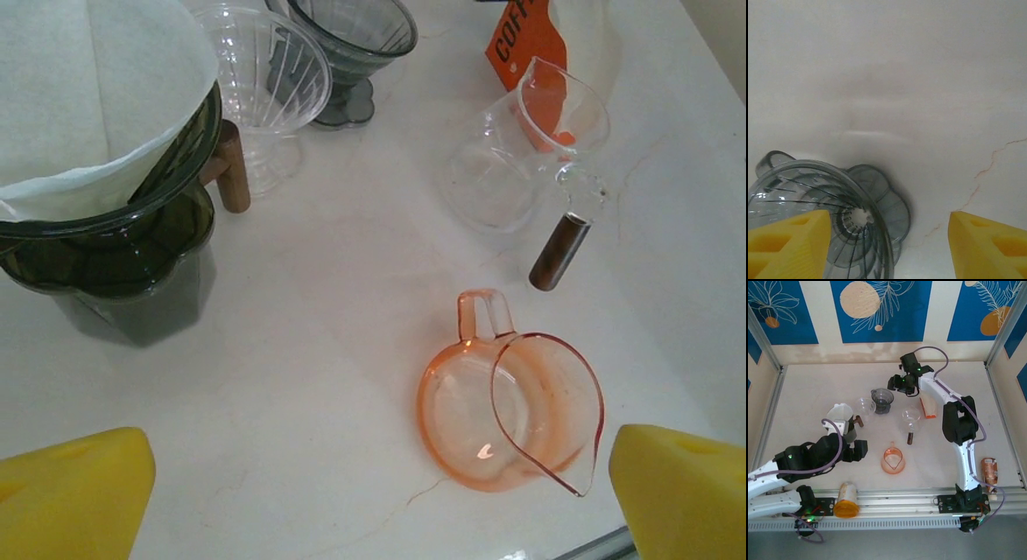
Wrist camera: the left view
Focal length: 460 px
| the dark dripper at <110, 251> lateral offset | Left: 121 millimetres. |
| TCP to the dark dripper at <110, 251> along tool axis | 119 millimetres. |
